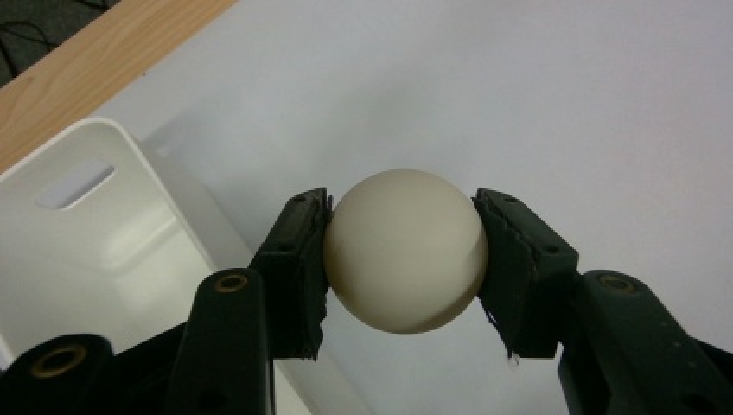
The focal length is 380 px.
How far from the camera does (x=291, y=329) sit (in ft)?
0.260

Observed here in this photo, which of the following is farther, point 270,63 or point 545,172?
point 270,63

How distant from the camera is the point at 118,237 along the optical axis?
0.261 meters

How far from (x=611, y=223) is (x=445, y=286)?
21.8cm

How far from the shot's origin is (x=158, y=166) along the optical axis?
19.0cm

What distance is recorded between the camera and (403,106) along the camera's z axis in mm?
276

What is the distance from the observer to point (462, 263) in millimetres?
87

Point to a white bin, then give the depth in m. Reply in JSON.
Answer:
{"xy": [94, 251], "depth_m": 0.252}

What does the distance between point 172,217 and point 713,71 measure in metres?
0.399

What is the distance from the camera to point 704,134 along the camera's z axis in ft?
0.841

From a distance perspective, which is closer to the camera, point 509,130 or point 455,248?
point 455,248

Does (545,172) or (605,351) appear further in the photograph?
(545,172)

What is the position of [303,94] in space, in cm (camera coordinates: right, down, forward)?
(-4.8, -8.6, 28.4)

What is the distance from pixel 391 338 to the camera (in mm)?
242

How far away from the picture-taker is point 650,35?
0.274 metres

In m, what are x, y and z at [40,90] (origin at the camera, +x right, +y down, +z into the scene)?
(-0.286, -0.103, 0.327)

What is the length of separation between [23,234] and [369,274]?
8.89 inches

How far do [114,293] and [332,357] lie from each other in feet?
0.508

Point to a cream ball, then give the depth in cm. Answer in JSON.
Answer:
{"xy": [403, 249], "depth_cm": 8.6}
